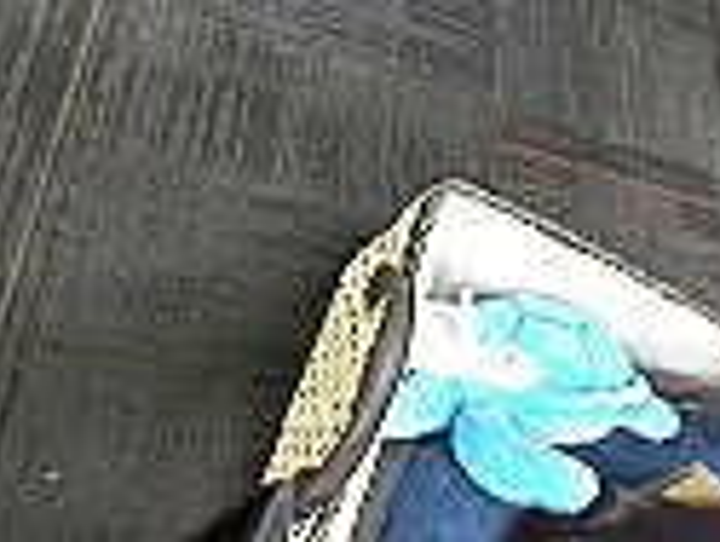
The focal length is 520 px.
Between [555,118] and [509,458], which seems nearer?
[509,458]

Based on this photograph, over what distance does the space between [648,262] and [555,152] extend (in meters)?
0.171

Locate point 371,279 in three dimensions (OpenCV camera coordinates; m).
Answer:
(0.008, 0.006, 0.338)

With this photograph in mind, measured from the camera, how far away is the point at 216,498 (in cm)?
38.3

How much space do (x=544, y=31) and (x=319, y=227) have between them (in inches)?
17.16

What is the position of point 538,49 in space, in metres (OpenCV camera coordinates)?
(0.228, -0.283, 0.667)

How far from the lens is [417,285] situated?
0.980 feet

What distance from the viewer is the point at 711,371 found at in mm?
406

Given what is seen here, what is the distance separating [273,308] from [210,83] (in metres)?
0.223

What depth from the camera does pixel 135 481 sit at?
1.208ft

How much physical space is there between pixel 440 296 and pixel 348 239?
0.114m

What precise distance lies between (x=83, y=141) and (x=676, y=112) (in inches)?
29.25

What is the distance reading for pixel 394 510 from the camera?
336mm

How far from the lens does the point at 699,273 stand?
0.644 m

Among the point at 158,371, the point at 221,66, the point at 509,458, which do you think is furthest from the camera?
the point at 221,66

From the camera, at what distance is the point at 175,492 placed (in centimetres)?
37.5

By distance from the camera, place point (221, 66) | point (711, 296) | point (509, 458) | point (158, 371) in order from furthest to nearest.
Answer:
point (711, 296), point (221, 66), point (158, 371), point (509, 458)

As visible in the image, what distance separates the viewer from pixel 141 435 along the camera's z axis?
37.9 centimetres

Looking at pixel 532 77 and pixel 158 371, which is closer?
pixel 158 371

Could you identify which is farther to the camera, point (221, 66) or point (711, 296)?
point (711, 296)

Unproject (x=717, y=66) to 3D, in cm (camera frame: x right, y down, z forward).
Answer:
(54.4, -31.2, 79.5)

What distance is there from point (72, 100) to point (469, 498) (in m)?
0.441

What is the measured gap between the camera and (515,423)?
1.104 feet
